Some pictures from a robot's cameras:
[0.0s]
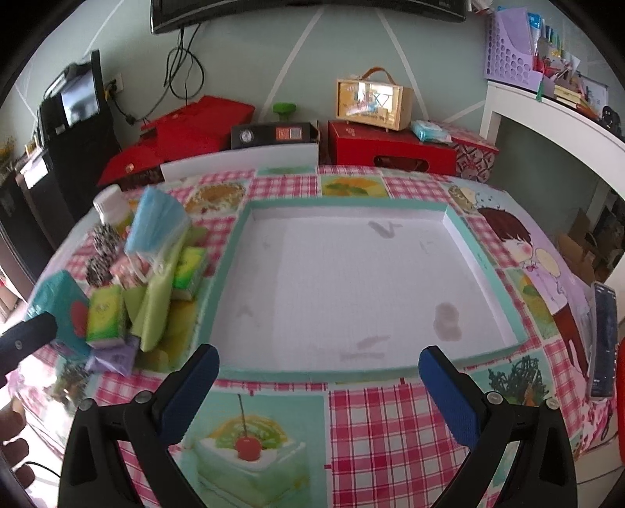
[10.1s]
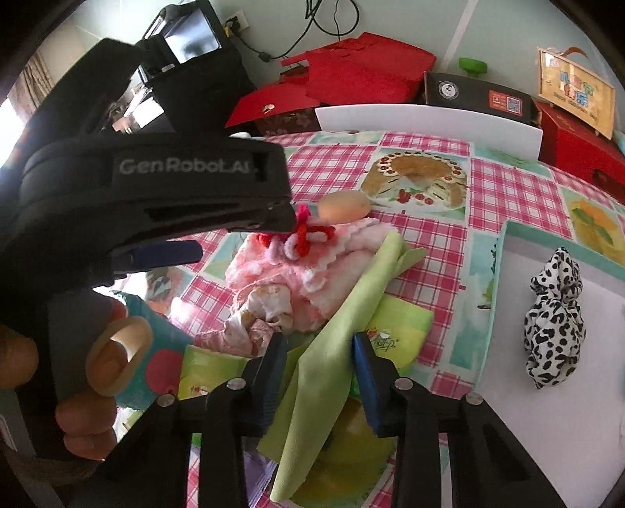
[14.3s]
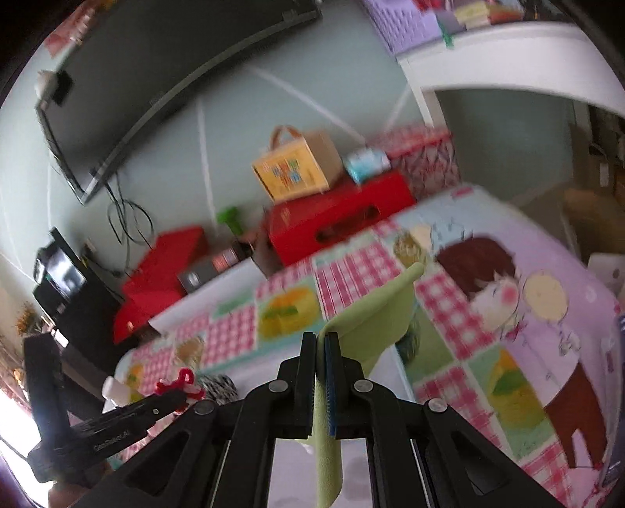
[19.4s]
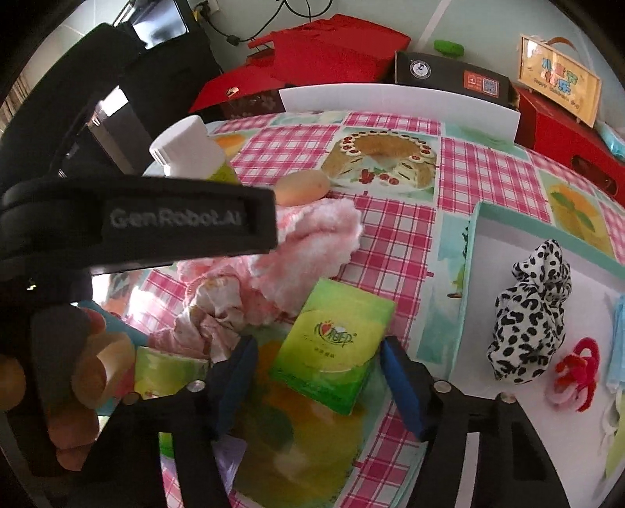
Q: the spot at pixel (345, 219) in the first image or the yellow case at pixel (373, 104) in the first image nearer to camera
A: spot at pixel (345, 219) in the first image
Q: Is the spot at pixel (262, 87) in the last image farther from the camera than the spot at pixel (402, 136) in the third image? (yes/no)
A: no
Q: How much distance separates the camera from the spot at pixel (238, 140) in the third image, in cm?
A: 61
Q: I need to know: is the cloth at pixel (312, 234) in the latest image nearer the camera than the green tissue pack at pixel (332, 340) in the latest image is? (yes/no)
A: no
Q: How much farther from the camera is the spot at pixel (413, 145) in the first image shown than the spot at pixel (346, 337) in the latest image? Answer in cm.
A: 39
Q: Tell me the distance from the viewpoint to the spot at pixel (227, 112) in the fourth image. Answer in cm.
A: 55
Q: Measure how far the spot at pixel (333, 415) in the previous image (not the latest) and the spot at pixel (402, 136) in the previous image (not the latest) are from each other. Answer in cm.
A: 68
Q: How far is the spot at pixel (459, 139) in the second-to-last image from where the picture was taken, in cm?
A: 63
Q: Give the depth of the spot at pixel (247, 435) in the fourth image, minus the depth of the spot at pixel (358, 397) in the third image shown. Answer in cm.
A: 4
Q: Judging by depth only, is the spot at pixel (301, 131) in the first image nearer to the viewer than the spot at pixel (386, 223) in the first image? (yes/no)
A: no
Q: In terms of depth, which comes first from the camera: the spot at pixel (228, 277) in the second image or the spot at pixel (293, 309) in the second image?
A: spot at pixel (293, 309) in the second image
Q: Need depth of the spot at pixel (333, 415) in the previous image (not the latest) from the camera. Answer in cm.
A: 7
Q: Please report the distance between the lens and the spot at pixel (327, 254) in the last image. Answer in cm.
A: 15
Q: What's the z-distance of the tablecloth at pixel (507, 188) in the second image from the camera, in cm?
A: 18
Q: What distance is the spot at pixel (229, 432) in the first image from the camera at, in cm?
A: 15
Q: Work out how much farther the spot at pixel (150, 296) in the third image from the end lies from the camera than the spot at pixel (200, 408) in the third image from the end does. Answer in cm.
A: 18
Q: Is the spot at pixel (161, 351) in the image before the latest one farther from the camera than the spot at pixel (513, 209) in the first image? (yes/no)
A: yes
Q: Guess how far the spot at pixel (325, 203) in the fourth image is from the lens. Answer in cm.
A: 16
